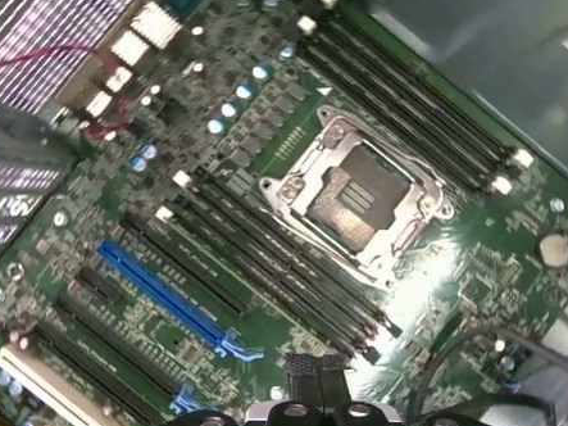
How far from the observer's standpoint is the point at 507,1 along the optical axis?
0.658ft

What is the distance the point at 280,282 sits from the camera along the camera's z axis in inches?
11.82

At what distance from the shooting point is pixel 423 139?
0.304 meters

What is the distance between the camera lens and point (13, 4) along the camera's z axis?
187 millimetres

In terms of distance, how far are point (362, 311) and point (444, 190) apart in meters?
0.088

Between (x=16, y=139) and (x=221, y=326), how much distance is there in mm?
151

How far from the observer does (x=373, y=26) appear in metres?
0.304

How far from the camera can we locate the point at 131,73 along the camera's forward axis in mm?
287

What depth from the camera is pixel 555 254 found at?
0.304m

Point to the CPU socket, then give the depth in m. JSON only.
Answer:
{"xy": [359, 195], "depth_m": 0.303}

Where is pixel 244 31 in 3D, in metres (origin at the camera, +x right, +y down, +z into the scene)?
(-0.024, -0.110, 0.301)

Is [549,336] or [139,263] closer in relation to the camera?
[139,263]

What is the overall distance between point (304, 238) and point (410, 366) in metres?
0.102

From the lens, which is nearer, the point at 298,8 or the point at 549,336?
the point at 298,8

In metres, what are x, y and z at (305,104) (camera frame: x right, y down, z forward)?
(0.013, -0.066, 0.302)

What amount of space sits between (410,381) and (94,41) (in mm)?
263

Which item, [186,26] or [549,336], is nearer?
[186,26]

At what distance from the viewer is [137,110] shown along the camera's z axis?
0.300 meters
